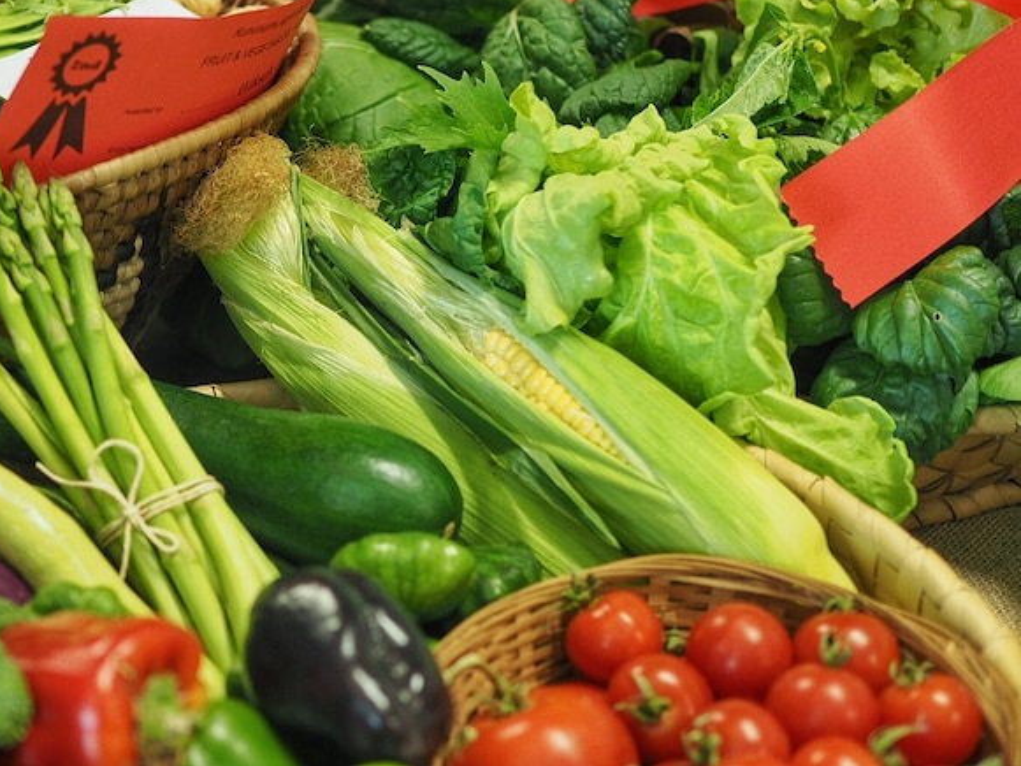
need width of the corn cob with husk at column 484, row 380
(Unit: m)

0.059 m.

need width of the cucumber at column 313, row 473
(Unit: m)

0.051 m.

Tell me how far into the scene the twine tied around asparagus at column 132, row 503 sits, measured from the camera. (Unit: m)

0.671 m.

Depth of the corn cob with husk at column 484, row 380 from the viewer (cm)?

75.2 cm.

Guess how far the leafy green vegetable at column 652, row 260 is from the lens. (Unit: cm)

76.1 cm.

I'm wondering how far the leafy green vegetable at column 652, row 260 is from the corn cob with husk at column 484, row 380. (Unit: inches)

3.0 in.

